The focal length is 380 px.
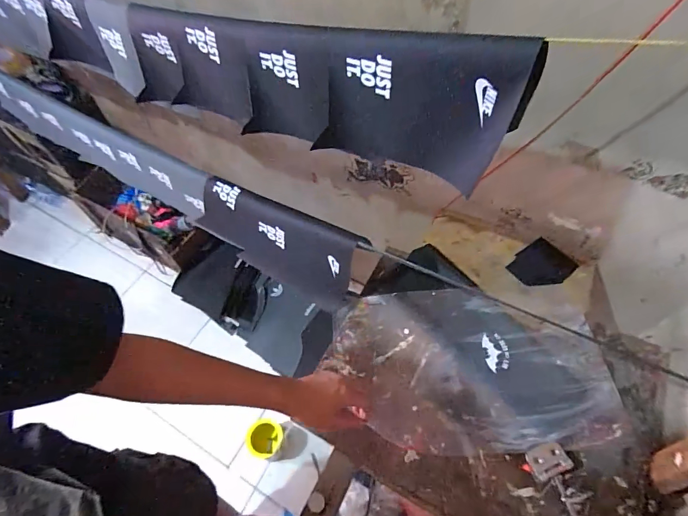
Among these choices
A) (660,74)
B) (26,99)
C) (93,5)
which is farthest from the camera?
(26,99)

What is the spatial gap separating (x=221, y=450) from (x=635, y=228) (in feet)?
4.126

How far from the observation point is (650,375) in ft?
2.293

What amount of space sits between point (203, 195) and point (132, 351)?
1.663 ft

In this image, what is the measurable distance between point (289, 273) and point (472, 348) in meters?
0.402

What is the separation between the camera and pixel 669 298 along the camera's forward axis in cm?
80.2

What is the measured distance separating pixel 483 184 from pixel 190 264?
124.0 cm

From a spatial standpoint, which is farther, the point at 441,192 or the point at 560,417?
the point at 441,192

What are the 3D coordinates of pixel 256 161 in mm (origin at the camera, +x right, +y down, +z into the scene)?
(-298, -326, 1291)

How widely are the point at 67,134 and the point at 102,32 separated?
48.5 centimetres

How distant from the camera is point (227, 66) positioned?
645mm

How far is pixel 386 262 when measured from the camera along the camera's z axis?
2.753 feet

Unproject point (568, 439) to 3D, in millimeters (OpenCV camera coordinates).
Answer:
(375, 303, 635)

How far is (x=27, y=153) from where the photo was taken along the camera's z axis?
67.39 inches

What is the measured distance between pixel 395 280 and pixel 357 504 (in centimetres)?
66.8

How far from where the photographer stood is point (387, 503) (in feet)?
3.386

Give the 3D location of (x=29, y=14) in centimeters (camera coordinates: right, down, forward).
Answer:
(-74.6, -57.8, 90.3)

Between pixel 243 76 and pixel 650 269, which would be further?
pixel 650 269

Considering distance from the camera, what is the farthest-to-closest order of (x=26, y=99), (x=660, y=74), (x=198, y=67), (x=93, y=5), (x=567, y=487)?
(x=26, y=99) > (x=93, y=5) > (x=198, y=67) > (x=567, y=487) > (x=660, y=74)

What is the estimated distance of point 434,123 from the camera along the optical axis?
0.500 m

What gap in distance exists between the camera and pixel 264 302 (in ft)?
5.159

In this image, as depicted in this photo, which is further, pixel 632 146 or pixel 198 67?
pixel 198 67

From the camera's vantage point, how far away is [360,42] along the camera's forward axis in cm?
48.7
